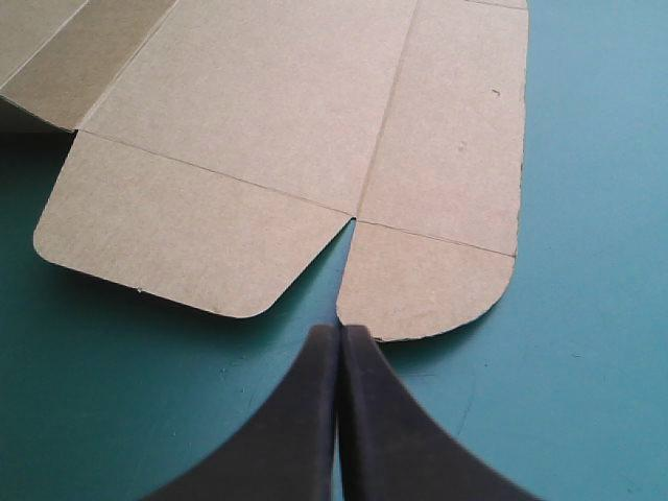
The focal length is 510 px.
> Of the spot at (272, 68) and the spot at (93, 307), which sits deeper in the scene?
The spot at (272, 68)
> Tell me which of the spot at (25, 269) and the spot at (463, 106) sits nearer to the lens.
The spot at (25, 269)
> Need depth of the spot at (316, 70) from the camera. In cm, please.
About 40 cm
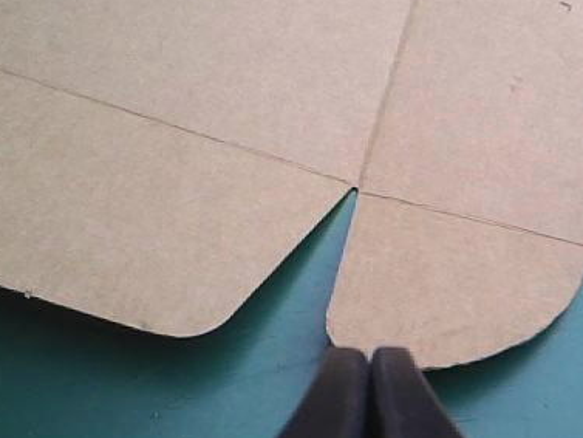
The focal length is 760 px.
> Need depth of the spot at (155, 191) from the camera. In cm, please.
About 31 cm
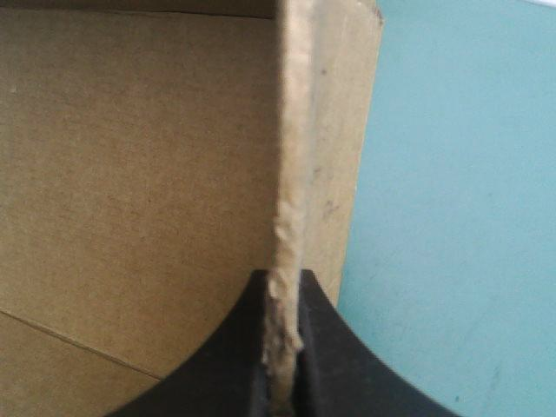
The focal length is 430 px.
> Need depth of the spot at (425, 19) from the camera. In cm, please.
About 42 cm
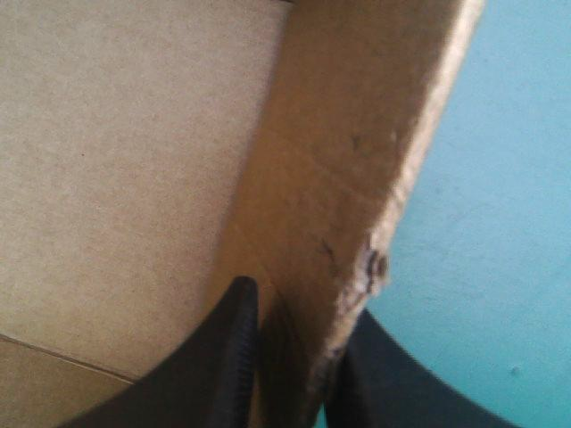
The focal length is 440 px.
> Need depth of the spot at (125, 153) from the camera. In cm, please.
About 17 cm
